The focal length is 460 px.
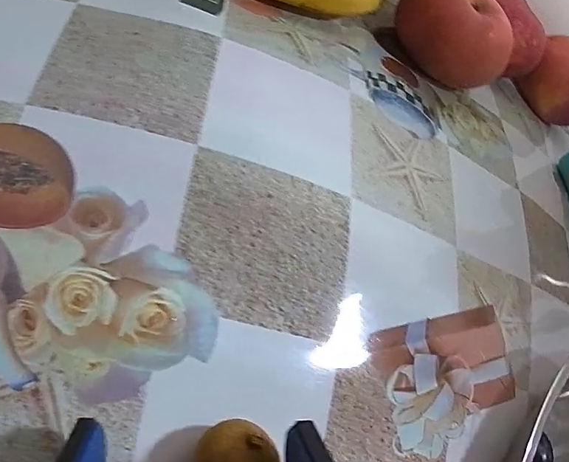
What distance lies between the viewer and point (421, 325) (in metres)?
0.186

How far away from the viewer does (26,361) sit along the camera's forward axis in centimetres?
11.5

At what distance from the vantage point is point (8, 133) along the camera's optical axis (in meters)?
0.137

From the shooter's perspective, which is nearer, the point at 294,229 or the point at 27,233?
the point at 27,233

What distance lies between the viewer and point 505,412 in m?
0.198

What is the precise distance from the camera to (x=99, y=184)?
0.145 m

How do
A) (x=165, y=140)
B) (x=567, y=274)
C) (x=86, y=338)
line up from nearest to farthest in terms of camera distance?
(x=86, y=338), (x=165, y=140), (x=567, y=274)

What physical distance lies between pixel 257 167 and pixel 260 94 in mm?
38

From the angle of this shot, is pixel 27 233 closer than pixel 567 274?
Yes

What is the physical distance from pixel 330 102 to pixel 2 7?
0.505 ft

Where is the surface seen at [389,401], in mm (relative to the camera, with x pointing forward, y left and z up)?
(167, -43, -65)

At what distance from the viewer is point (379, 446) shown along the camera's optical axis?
15.9 centimetres

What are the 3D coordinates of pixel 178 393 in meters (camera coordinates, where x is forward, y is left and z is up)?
(0.133, 0.032, -0.051)

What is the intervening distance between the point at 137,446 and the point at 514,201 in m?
0.249

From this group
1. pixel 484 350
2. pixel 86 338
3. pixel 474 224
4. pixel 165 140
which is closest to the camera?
pixel 86 338

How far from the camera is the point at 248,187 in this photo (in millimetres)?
169

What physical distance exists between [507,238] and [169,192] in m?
0.189

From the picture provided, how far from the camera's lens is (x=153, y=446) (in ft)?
0.405

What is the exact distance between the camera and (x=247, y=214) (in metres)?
0.166

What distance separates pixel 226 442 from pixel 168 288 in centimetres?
5.4

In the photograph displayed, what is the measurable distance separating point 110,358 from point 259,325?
5.2cm

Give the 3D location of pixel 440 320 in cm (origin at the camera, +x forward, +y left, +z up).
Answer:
(19.3, -7.1, -3.7)
